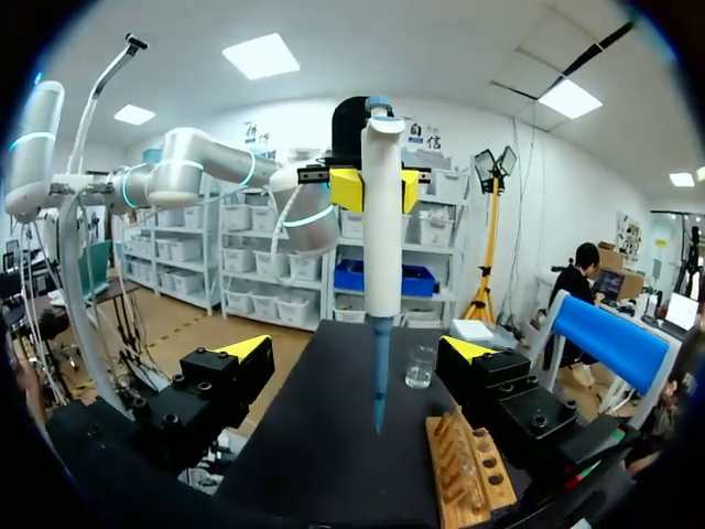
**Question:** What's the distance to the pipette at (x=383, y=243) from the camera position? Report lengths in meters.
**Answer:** About 0.136 meters.

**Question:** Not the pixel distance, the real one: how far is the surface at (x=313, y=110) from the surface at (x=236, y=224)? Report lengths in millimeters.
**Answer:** About 1580 millimeters.

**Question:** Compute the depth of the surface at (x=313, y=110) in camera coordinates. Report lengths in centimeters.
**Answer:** About 231.0 centimeters.

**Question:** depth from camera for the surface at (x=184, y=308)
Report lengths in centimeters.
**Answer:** About 222.5 centimeters.

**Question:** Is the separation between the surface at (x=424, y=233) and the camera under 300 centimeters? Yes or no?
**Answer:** Yes.

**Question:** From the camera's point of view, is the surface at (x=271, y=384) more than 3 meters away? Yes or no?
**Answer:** No.

